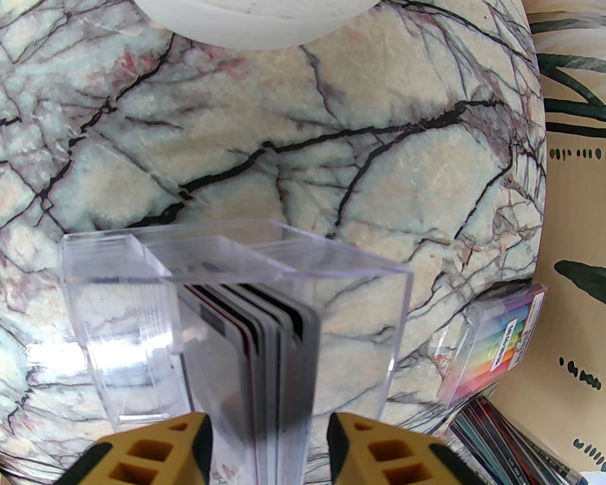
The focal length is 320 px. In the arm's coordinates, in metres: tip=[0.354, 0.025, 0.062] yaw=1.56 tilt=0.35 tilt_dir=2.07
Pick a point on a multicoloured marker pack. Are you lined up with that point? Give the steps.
Multicoloured marker pack: at (499, 326)
Where the gripper would land: (280, 402)
Offset right in the image ≈ 0.201 m
Offset up in the image ≈ -0.050 m, ignoring height (the point only appears above the landing spot because of the viewpoint)
Image right, in the arm's axes = (cos(yaw), sin(yaw)) = (cos(1.56), sin(1.56)) = (0.011, 1.000)
Image up, in the arm's axes = (-sin(yaw), cos(yaw)) = (-1.000, 0.011)
Move = offset right · image right + offset up · image up = 0.201 · (0.011, 1.000) + (-0.050) · (-1.000, 0.011) = (0.052, 0.200) m
New position = tip + move = (0.354, 0.025) + (0.052, 0.200) = (0.406, 0.225) m
Distance to move = √(0.052² + 0.200²) = 0.207 m
Lined up (within 0.02 m)? 0.207 ≥ 0.02, so no
